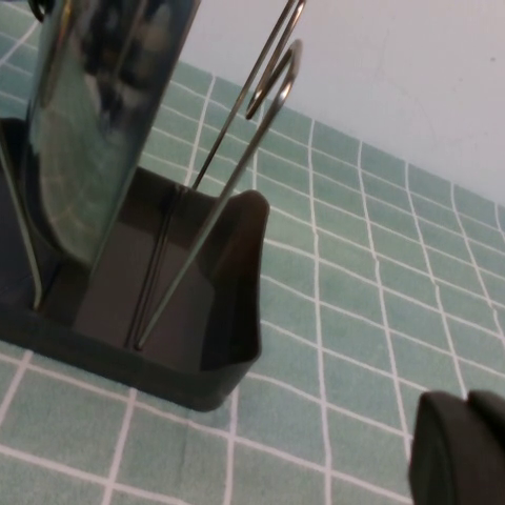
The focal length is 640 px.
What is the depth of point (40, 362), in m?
0.28
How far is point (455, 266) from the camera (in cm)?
50.2
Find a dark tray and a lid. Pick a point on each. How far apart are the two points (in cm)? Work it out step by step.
Dark tray: at (200, 347), depth: about 32.9 cm
Lid: at (100, 116), depth: about 18.7 cm
Gap across the image: about 9.0 cm
Depth gap = 32.9 - 18.7 = 14.2 cm
Total distance = sqrt(gap across the image^2 + depth gap^2) = sqrt(9.0^2 + 14.2^2) = 16.8 cm
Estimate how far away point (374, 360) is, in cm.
38.2
